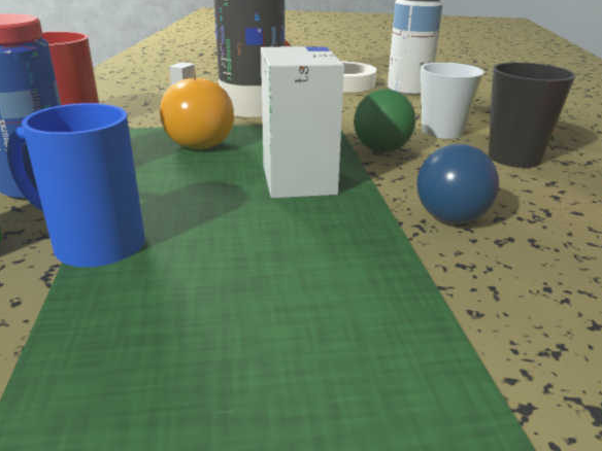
### I'd like to know which is nearer the camera: the box at pixel (x=301, y=119) or the cup at pixel (x=447, y=98). Use a full sentence.
Of the two, the box at pixel (x=301, y=119) and the cup at pixel (x=447, y=98), the one nearest the camera is the box.

### By what amount is the jar at pixel (x=5, y=83) deeper than the spot at (x=256, y=366)? Use a full sentence.
The camera's distance to the jar at pixel (x=5, y=83) is greater than its distance to the spot at (x=256, y=366) by 127 millimetres.

### The spot at (x=582, y=247) — depth? Use a full sentence.
Measured from the camera, the spot at (x=582, y=247) is 429 millimetres away.

### Tell which is farther away: the spot at (x=20, y=206) or the spot at (x=38, y=157). Use a full sentence.
From the camera's viewpoint, the farther of the spot at (x=20, y=206) and the spot at (x=38, y=157) is the spot at (x=20, y=206).

### Determine the additional camera distance of the spot at (x=66, y=66) over the spot at (x=30, y=215). Use a full sentence.
The distance from the camera to the spot at (x=66, y=66) exceeds that to the spot at (x=30, y=215) by 138 millimetres.

### What is the distance between the camera and the spot at (x=57, y=254)? Use a full sentence.
The spot at (x=57, y=254) sits 400 millimetres from the camera.

